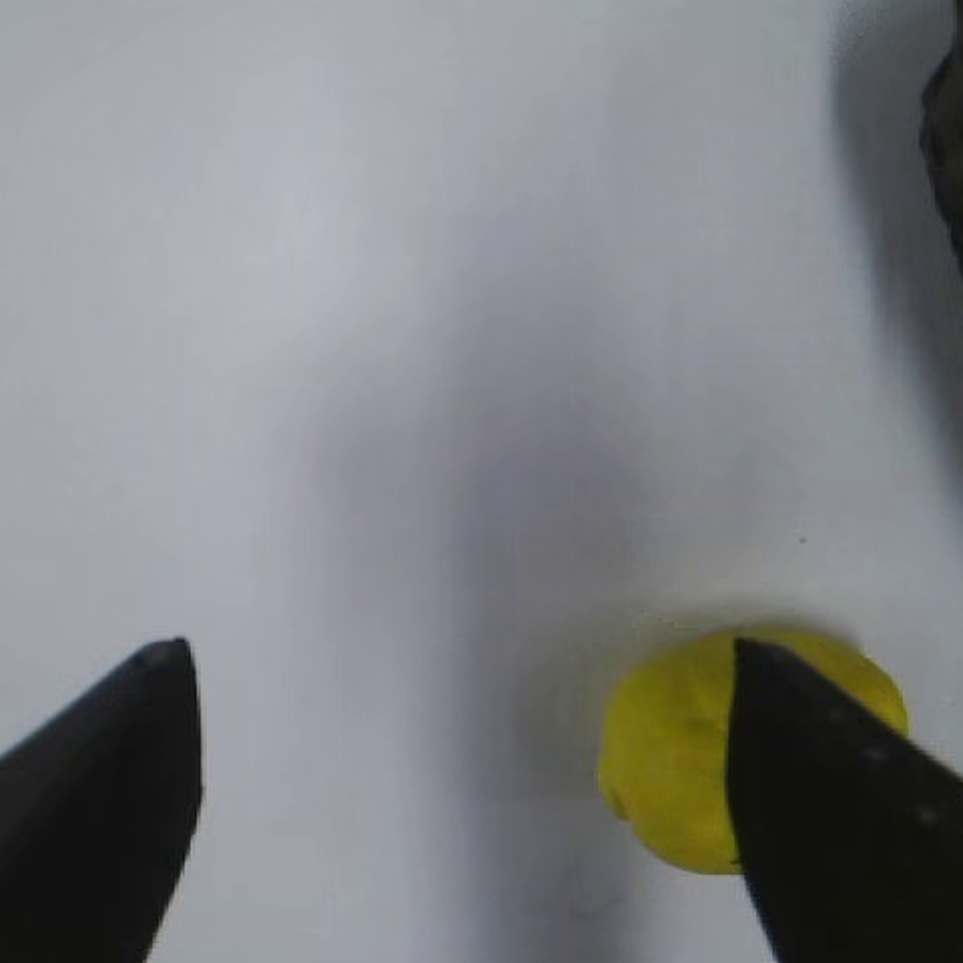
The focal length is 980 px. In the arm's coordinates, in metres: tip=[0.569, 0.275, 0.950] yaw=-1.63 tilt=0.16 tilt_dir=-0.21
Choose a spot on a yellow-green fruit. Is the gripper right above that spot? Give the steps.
Yellow-green fruit: at (683, 755)
Going straight down, the gripper lands at: (443, 437)
Gap right in the picture ≈ 0.064 m
Gap up in the picture ≈ -0.074 m
Picture right, in the arm's axes = (cos(yaw), sin(yaw)) = (cos(-1.63), sin(-1.63)) = (-0.059, -0.998)
Picture up, in the arm's axes = (-sin(yaw), cos(yaw)) = (0.998, -0.059)
Move = gap right × picture right + gap up × picture up = 0.064 × (-0.059, -0.998) + (-0.074) × (0.998, -0.059) = (-0.078, -0.060) m
Goal = tip + move = (0.569, 0.275) + (-0.078, -0.060) = (0.491, 0.215) m
Length of the move = √((-0.078)² + (-0.060)²) = 0.098 m
Lined up (within 0.02 m)? 0.098 ≥ 0.02, so no
